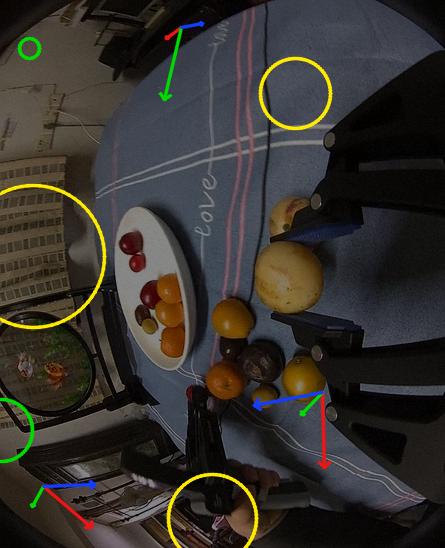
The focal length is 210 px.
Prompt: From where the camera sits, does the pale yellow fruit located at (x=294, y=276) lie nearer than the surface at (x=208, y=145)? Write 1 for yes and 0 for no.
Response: 1

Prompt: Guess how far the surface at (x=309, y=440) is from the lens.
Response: 16.9 centimeters.

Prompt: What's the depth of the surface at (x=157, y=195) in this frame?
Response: About 27.3 centimeters from the camera.

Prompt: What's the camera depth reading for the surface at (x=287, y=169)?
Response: I'd estimate 14.5 centimeters.

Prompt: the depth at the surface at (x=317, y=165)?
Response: 12.7 centimeters or so.

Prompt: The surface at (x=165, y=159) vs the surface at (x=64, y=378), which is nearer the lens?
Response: The surface at (x=165, y=159), I think.

